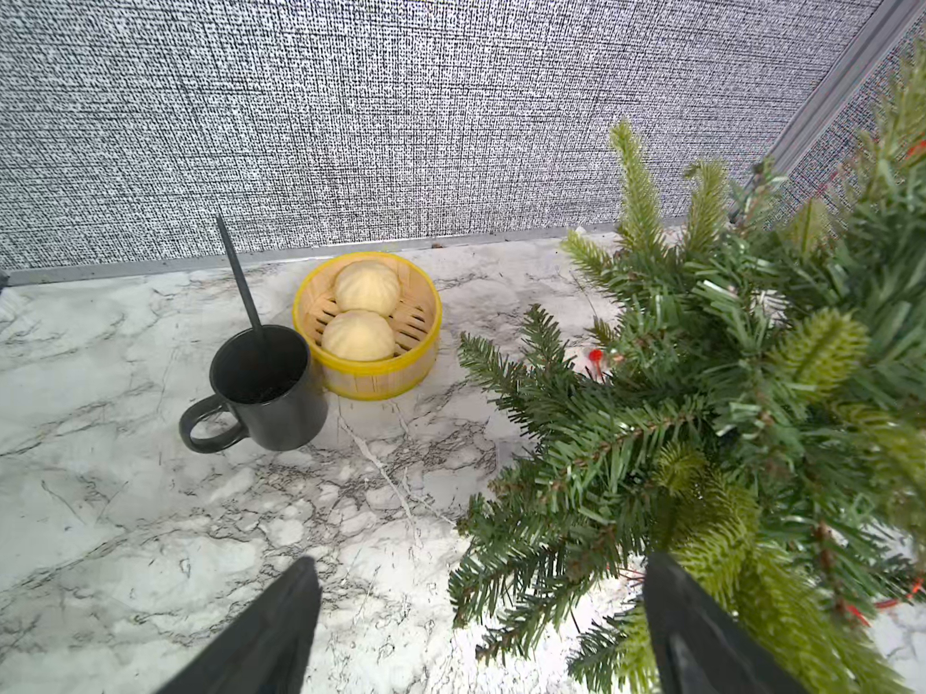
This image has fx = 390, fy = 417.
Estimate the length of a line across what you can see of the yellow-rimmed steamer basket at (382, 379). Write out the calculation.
Real span: about 17.3 cm
Edges: (337, 257), (409, 388)
Apparent span = sqrt((409 - 337)^2 + (388 - 257)^2) = 149 px
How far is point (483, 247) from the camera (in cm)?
60.2
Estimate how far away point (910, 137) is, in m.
0.14
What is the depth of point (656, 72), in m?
0.54
